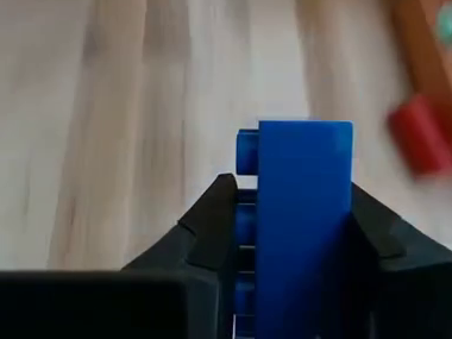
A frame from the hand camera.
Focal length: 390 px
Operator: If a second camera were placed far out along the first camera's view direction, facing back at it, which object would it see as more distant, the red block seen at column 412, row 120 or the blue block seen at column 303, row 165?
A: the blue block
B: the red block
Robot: A
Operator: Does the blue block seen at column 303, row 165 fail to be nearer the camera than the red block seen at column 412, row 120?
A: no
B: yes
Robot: A
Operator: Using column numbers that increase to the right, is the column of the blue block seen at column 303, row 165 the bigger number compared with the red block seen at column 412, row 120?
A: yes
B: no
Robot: B
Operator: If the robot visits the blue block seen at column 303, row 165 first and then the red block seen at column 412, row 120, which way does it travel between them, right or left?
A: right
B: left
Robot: A
